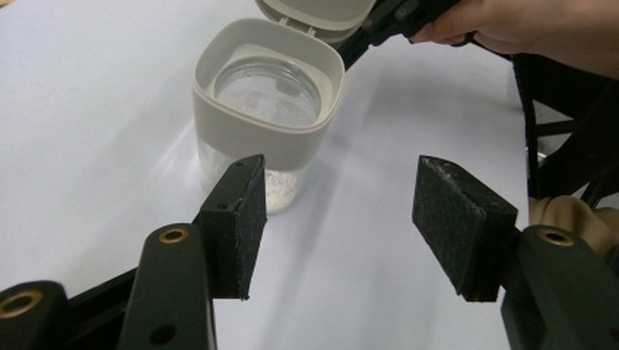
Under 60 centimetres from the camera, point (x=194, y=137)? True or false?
True.
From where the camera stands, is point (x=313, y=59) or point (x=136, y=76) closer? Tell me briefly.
Checking point (x=313, y=59) against point (x=136, y=76), the one with less depth is point (x=313, y=59).
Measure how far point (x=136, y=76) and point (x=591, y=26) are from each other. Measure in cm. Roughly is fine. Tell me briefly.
The distance of point (x=136, y=76) from point (x=591, y=26) is about 36 centimetres.
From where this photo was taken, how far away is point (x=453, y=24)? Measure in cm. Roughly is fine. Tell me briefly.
Point (x=453, y=24) is at a depth of 21 centimetres.
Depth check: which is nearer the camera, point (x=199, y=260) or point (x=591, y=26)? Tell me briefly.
Of point (x=199, y=260) and point (x=591, y=26), the shallower in depth is point (x=199, y=260).
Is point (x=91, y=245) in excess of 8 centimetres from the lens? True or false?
True.
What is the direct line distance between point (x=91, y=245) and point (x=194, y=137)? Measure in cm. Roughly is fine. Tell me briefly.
A straight line from point (x=91, y=245) to point (x=194, y=137) would be 10 centimetres long.
